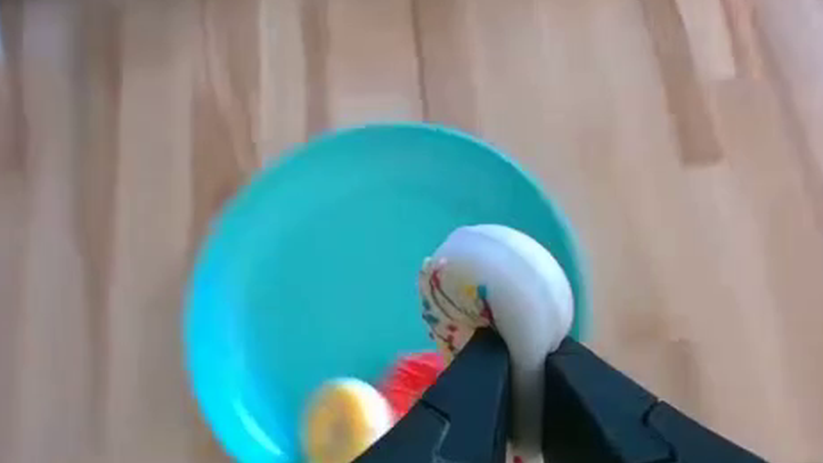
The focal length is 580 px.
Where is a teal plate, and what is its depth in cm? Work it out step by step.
Position in the image: (266, 282)
Endpoints: (185, 366), (542, 192)
Size in the image = sqrt((542 - 185)^2 + (366 - 192)^2) = 397 px
Real size: about 19.7 cm
Distance from the camera = focal length * real size / size in the image = 580 * 19.7 / 397 = 28.8 cm
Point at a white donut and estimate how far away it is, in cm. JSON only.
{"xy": [503, 292], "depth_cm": 10.5}
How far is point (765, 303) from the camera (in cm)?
30.4
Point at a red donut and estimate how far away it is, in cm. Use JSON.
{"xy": [414, 376], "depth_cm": 27.9}
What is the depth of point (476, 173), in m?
0.321
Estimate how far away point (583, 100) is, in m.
0.342
